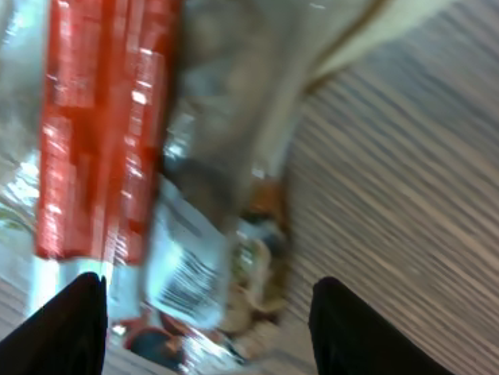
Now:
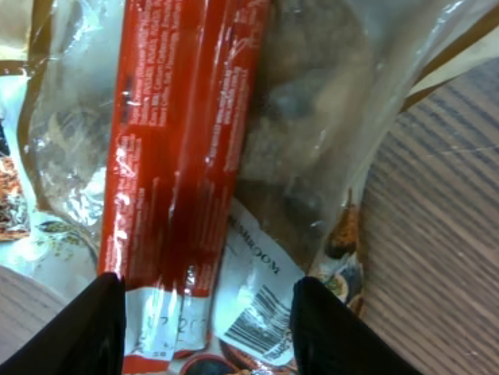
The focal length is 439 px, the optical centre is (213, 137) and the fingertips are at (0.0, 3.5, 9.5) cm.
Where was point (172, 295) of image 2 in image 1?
[107, 265]
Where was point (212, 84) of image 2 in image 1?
[132, 68]
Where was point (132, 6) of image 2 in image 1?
out of view
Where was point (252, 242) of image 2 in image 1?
[176, 211]
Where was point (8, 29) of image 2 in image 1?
out of view
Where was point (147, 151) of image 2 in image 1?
[76, 131]
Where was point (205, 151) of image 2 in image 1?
[130, 130]
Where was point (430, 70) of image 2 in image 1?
[328, 53]
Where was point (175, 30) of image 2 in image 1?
[97, 19]
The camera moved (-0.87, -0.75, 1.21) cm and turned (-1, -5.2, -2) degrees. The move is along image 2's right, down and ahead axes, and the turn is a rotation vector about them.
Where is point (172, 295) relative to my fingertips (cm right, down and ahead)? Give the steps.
In image 1: (107, 265)
Lens distortion: small
Corrected for the turn = (107, 265) rotated by (1, 5.2, 2) degrees = (145, 252)
Shift in y = 252 − 295 = -43 px
Pixels from centre = 252 − 137 = 115 px
Depth = (focal length × move down − pixels from centre × move ahead) ÷ shift = (439 × (-0.75) − 115 × 1.21) ÷ (-43) = (-329.25 − 139.15) ÷ (-43) = -468.4 ÷ (-43) = 10.9 cm
Right of the camera = (x − centre x) × depth ÷ focal length = (172 − 213) × 10.9 ÷ 439 = -1.0 cm
Down from the camera = (y − centre y) × depth ÷ focal length = (295 − 137) × 10.9 ÷ 439 = 3.9 cm
From the fingertips = (right, down, depth) − fingertips = (-1.0, 3.9, 10.9) − (0.0, 3.5, 9.5) = (-1.0, 0.4, 1.4) cm
Between the fingers? maybe
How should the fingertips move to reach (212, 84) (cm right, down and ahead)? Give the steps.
In image 1: (132, 68)
Lens distortion: small
Corrected for the turn = (132, 68) rotated by (1, 5.2, 2) degrees = (175, 59)
Shift in x = 175 − 212 = -37 px
Pixels from centre = 175 − 213 = -38 px
Depth = (focal length × move right − pixels from centre × move ahead) ÷ shift = (439 × (-0.87) − (-38) × 1.21) ÷ (-37) = (-381.93 − (-45.98)) ÷ (-37) = -335.95 ÷ (-37) = 9.1 cm
Right of the camera = (x − centre x) × depth ÷ focal length = (212 − 213) × 9.1 ÷ 439 = 0.0 cm
Down from the camera = (y − centre y) × depth ÷ focal length = (84 − 137) × 9.1 ÷ 439 = -1.1 cm
From the fingertips = (right, down, depth) − fingertips = (0.0, -1.1, 9.1) − (0.0, 3.5, 9.5) = (0.0, -4.6, -0.4) cm
Between the fingers? no
